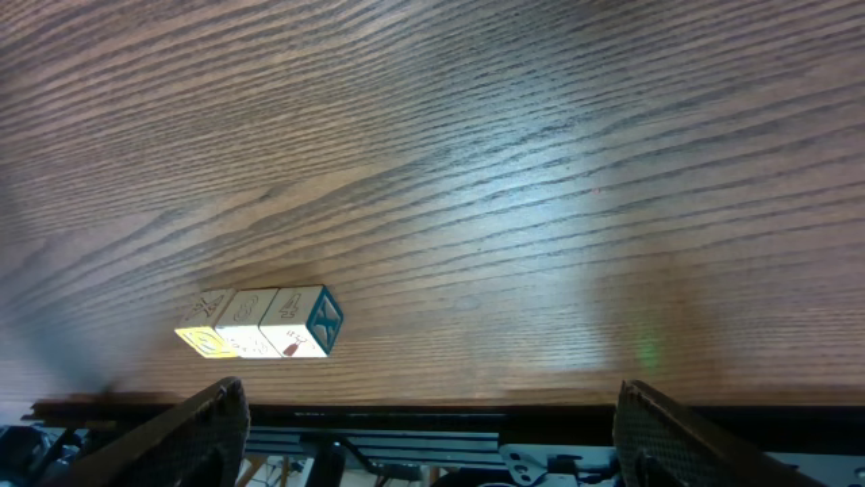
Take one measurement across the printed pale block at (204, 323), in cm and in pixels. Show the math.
Physical size: about 4.0 cm
Opposite edges: (204, 293), (206, 357)
Size in pixels = sqrt((206 - 204)^2 + (357 - 293)^2) = 64 px
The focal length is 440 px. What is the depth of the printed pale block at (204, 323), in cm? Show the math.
Distance = focal length * physical size / size in pixels = 440 * 4.0 / 64 = 27.5 cm
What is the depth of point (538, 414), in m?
0.29
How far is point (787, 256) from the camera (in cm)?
17.9
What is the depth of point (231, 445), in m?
0.09
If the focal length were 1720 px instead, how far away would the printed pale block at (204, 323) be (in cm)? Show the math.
Distance = focal length * physical size / size in pixels = 1720 * 4.0 / 64 = 107.5 cm
